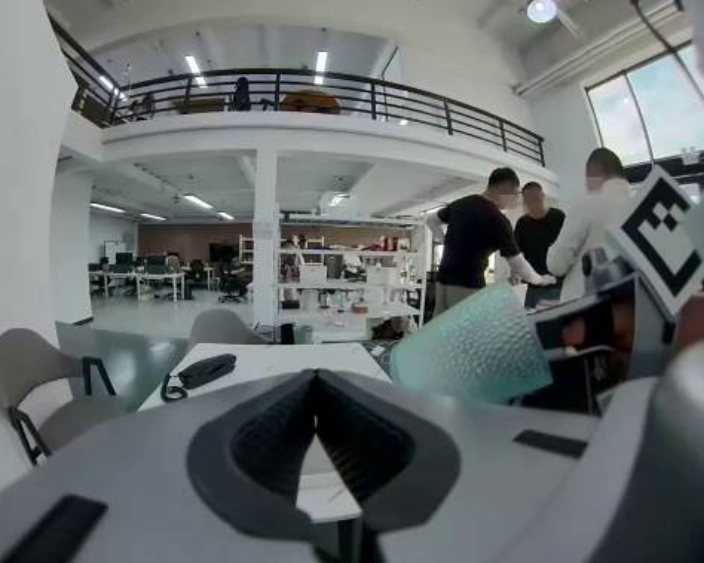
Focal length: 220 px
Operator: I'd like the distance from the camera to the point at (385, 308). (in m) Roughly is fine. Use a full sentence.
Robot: Looking through the camera, the point at (385, 308) is about 3.26 m away.
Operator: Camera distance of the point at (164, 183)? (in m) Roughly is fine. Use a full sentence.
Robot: The point at (164, 183) appears at a camera distance of 3.20 m.
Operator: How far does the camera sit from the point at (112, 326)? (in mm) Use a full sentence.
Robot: Seen from the camera, the point at (112, 326) lies at a depth of 2316 mm.
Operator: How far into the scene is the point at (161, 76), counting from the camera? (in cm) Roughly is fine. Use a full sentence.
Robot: From the lens, the point at (161, 76) is about 294 cm away.
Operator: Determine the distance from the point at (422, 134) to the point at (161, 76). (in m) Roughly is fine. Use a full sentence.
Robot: The estimated distance from the point at (161, 76) to the point at (422, 134) is 6.51 m.
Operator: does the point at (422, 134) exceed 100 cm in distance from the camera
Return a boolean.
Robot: True
